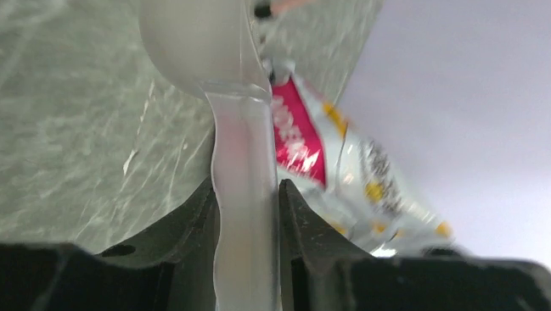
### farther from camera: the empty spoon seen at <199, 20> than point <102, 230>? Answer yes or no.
No

